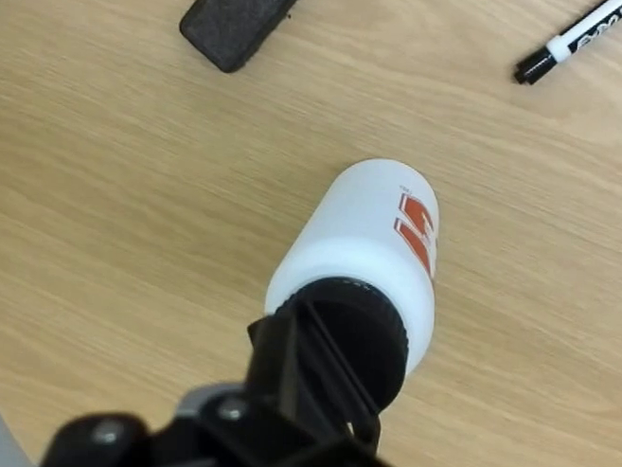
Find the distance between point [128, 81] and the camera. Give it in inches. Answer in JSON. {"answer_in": 21.5}
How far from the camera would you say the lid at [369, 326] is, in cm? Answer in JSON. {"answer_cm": 31.1}
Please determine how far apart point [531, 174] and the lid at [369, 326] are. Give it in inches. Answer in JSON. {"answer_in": 10.2}
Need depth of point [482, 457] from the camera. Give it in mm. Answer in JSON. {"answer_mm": 596}
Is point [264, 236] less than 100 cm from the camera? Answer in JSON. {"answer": true}
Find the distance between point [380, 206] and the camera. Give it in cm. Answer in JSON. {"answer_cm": 41.6}
